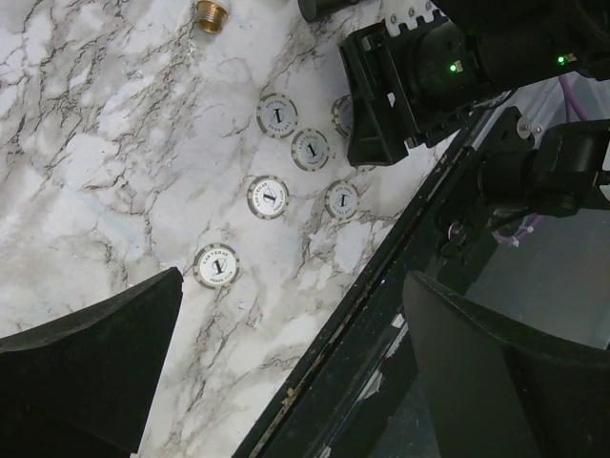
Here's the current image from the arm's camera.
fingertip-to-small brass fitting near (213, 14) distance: 0.238 m
